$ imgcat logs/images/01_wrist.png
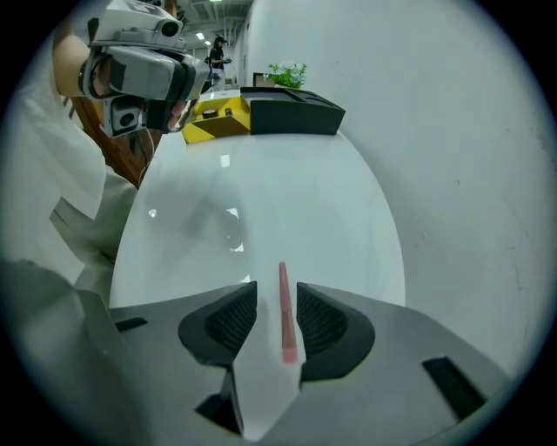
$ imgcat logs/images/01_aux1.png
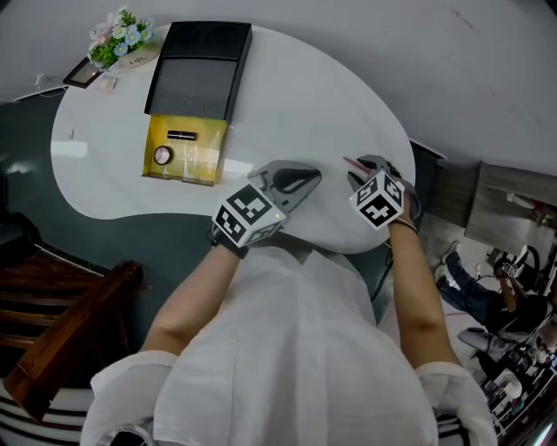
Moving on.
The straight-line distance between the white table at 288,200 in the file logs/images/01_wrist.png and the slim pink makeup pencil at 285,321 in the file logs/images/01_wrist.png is 155 millimetres.
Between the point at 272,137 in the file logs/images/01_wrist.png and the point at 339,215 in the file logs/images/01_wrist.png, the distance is 235 millimetres.
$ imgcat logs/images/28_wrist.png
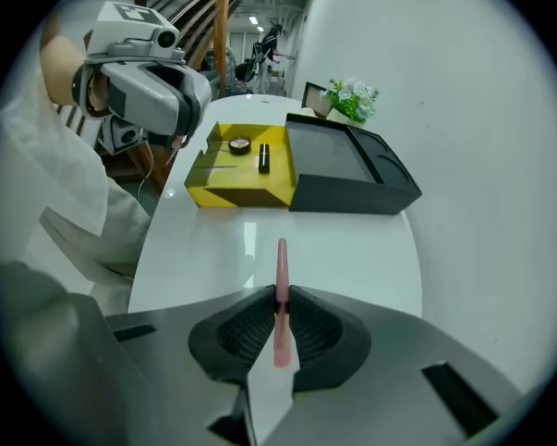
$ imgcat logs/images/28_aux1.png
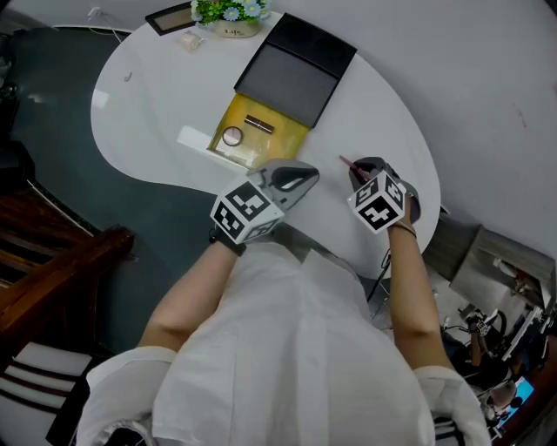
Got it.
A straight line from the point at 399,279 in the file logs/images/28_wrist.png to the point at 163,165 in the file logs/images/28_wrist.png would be 1511 millimetres long.
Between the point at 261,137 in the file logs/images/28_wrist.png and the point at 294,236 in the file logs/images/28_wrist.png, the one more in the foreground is the point at 294,236 in the file logs/images/28_wrist.png.
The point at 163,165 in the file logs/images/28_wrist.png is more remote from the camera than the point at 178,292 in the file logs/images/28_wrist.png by 783 millimetres.
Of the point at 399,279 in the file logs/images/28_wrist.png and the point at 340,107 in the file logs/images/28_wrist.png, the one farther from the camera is the point at 340,107 in the file logs/images/28_wrist.png.
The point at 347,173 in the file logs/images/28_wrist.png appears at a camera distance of 202 millimetres.
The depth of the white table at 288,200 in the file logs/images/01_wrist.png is 195 millimetres.
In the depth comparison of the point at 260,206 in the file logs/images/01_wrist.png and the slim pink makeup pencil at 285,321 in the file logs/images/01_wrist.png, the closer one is the slim pink makeup pencil at 285,321 in the file logs/images/01_wrist.png.
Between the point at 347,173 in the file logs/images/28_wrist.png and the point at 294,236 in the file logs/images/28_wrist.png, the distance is 132 millimetres.
